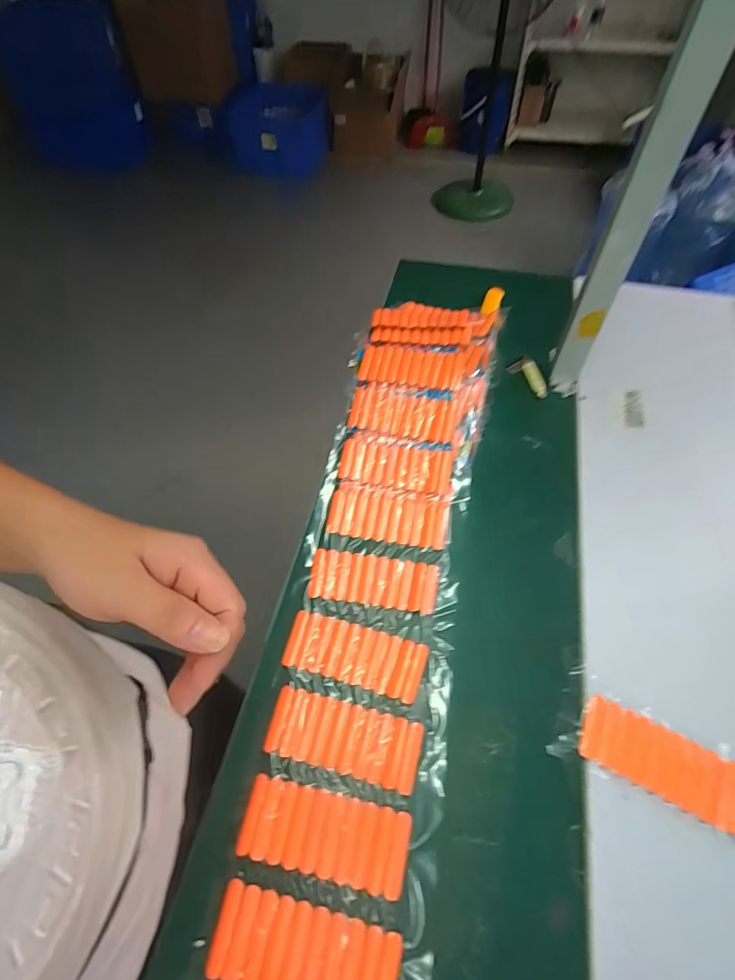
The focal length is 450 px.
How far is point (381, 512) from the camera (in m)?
0.596
